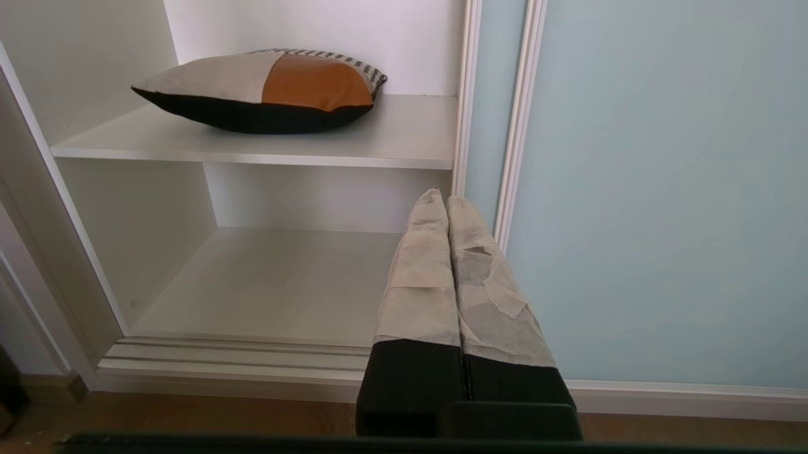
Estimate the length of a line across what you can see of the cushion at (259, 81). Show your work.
True size ≈ 15.6 cm
Edge pixels: (259, 50), (259, 133)
Size in the image = 133 - 50 = 83 px
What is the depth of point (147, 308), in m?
0.94
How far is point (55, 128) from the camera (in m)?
0.69
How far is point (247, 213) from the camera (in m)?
1.21
